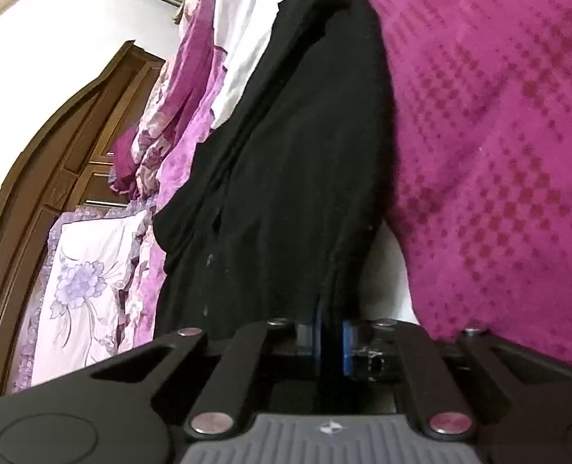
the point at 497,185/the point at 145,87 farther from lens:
the point at 145,87
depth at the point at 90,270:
1.20 m
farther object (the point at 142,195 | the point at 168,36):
the point at 168,36
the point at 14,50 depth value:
1.70 m
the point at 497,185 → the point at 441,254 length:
0.03 m
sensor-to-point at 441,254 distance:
0.13 m
